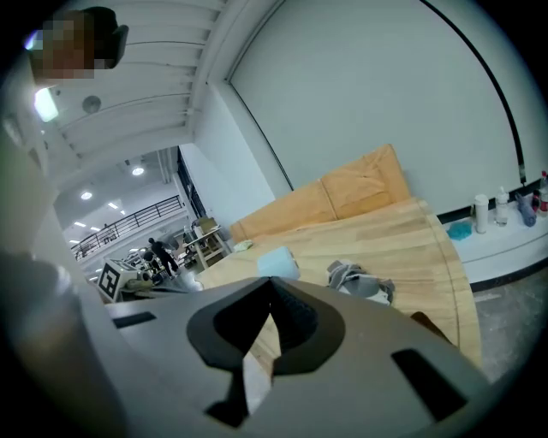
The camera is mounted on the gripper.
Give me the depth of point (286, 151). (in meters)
1.09 m
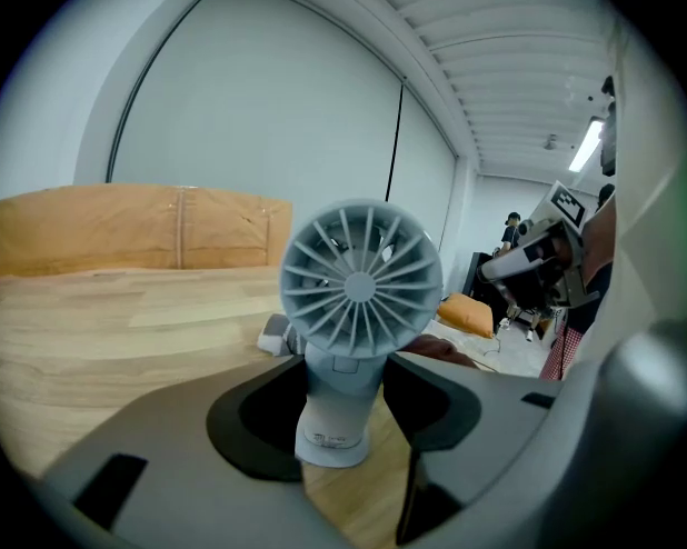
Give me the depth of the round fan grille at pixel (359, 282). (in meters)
0.07 m
